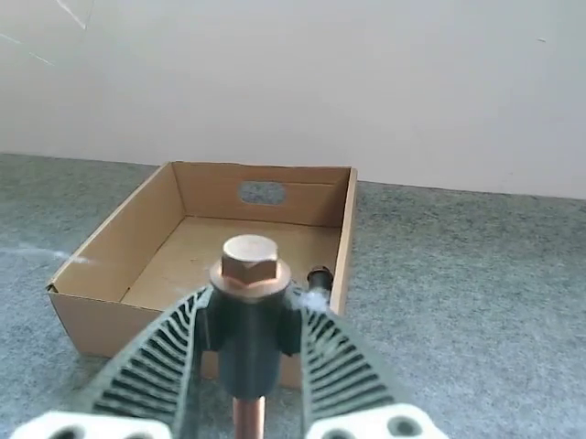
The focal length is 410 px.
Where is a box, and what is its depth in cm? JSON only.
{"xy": [118, 246], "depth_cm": 31.6}
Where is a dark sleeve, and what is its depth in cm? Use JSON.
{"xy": [250, 339], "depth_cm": 10.9}
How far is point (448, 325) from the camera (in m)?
0.294
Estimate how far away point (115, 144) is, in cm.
53.7
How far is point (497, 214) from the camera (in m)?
0.400
